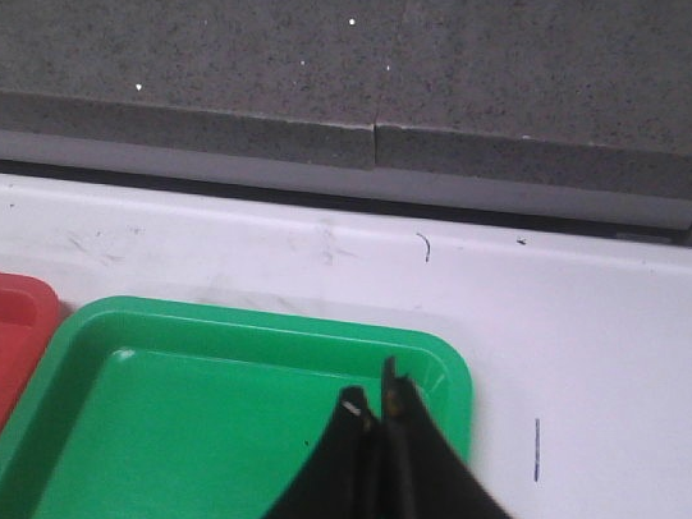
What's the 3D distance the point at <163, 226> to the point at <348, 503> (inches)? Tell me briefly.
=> Close to 17.5 inches.
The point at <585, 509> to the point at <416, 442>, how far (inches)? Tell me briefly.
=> Somewhere around 12.2 inches.
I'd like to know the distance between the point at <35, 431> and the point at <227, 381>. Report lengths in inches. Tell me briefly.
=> 4.3 inches
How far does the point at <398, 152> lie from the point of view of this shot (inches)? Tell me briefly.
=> Estimated at 16.8 inches.
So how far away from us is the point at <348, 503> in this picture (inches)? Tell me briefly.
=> Somewhere near 3.0 inches.
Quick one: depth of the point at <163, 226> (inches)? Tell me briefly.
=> Close to 19.4 inches.
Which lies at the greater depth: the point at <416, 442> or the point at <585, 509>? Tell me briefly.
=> The point at <585, 509> lies farther out.
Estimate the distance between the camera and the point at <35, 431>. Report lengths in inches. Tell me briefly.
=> The camera is 14.5 inches from the point at <35, 431>.
